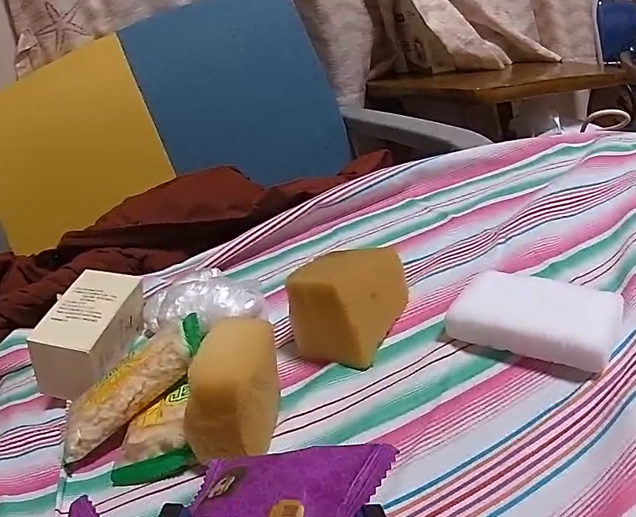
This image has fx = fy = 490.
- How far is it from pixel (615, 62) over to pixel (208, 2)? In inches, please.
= 54.9
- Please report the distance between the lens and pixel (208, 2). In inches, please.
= 37.6
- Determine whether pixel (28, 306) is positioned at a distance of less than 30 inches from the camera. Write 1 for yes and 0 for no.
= 1
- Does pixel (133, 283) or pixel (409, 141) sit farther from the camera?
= pixel (409, 141)
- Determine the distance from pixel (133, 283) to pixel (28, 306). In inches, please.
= 10.7
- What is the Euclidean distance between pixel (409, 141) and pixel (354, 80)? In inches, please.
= 17.7
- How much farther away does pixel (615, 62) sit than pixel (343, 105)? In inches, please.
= 9.6
